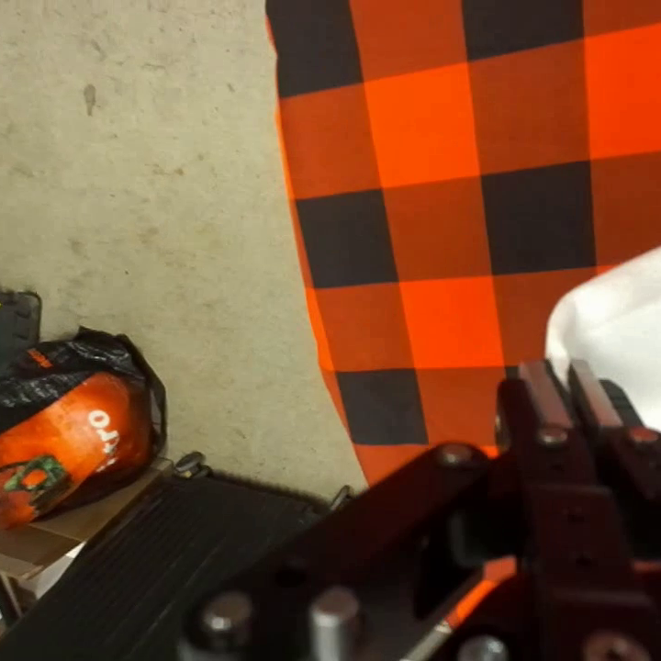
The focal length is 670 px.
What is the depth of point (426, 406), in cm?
31.4
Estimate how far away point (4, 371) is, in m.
1.311
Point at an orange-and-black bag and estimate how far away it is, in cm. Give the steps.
Pixel: (71, 431)
Edge pixels: (6, 365), (87, 504)
Apparent span = √((87 − 6)² + (504 − 365)²) = 161 px
True span ≈ 31.2 cm
Depth = focal length × true span / apparent span = 670 × 31.2 / 161 = 129.8 cm
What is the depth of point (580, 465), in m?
0.119
